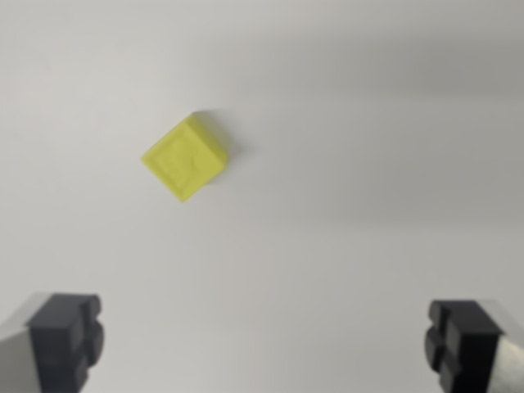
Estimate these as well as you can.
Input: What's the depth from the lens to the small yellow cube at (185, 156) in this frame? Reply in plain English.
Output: Its depth is about 14.5 in.
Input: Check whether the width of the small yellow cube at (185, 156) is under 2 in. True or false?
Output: false
